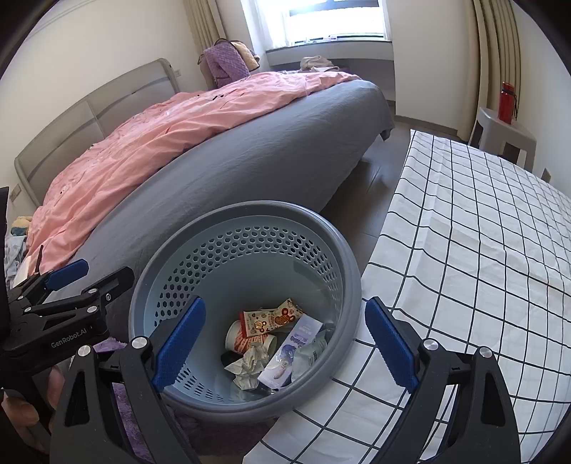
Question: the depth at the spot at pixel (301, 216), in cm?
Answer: About 26.2 centimetres from the camera.

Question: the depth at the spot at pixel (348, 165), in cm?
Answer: About 72.3 centimetres from the camera.

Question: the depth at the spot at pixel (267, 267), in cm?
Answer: About 36.7 centimetres from the camera.

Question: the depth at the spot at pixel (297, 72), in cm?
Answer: About 172.5 centimetres from the camera.

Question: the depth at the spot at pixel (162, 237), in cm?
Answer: About 31.1 centimetres from the camera.

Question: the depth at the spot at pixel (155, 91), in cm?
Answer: About 153.9 centimetres from the camera.

